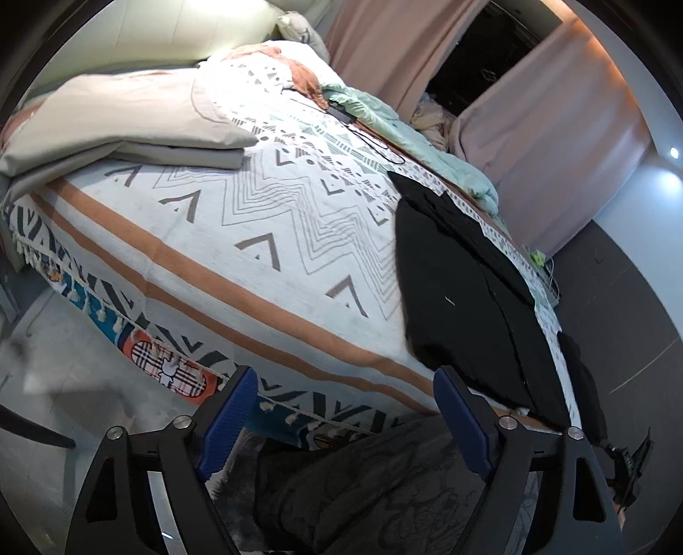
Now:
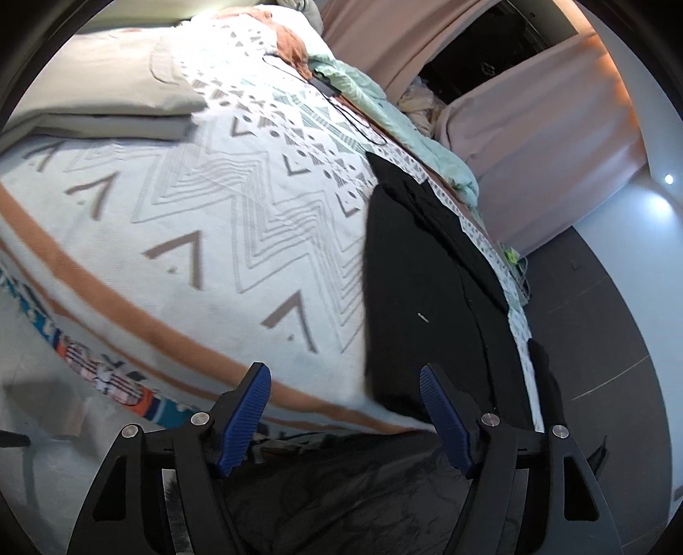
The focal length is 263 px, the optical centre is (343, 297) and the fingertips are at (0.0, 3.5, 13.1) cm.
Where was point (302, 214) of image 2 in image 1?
[343, 224]
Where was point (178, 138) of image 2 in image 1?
[237, 167]
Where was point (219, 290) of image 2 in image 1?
[292, 272]
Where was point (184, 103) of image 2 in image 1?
[239, 139]
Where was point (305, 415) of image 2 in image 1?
[361, 370]
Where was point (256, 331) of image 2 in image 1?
[322, 299]
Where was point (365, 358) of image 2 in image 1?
[404, 326]
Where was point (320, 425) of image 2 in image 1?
[373, 383]
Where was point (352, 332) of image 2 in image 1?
[392, 307]
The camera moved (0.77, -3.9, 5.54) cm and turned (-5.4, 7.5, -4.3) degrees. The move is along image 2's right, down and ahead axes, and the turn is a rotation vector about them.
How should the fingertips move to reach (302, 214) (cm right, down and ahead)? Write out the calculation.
Match in image 1: (343, 224)
Lens distortion: small
Corrected for the turn = (343, 224) rotated by (5.4, -7.5, 4.3) degrees = (315, 195)
Disparity in y = 195 - 214 = -19 px
Pixels from centre = 195 - 297 = -102 px
Depth = (focal length · move down - pixels from centre · move ahead) / disparity = (263 · (-3.9) - (-102) · 5.54) / (-19) = (-1025.7 - (-565.08)) / (-19) = -460.62 / (-19) = 24.2 cm
Right of the camera ≈ -4.0 cm
Down from the camera ≈ -7.9 cm
From the fingertips = (right, down, depth) - fingertips = (-4.0, -7.9, 24.2) - (0.0, 3.5, 13.1) = (-4.0, -11.4, 11.1) cm
Would closing now pinch that exact spot? no
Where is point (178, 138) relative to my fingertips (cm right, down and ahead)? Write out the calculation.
Match in image 1: (237, 167)
Lens distortion: too large to triangulate
Depth by eye ≈ 16.8 cm
Right of the camera ≈ -14.8 cm
Down from the camera ≈ -14.3 cm
From the fingertips = (right, down, depth) - fingertips = (-14.8, -14.3, 16.8) - (0.0, 3.5, 13.1) = (-14.8, -17.8, 3.7) cm
Would closing now pinch that exact spot? no
